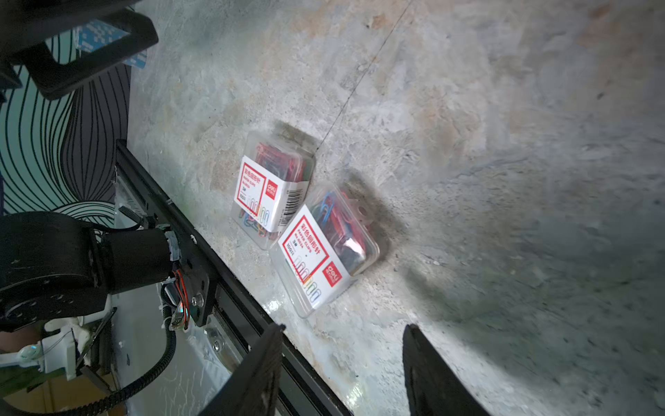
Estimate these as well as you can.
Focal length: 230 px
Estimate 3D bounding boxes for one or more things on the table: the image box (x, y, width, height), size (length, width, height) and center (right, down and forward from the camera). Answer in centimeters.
clear plastic paperclip box: [269, 181, 110, 137]; [6.8, 5.3, 2.5]; [-0.4, 2.4, 14.9] cm

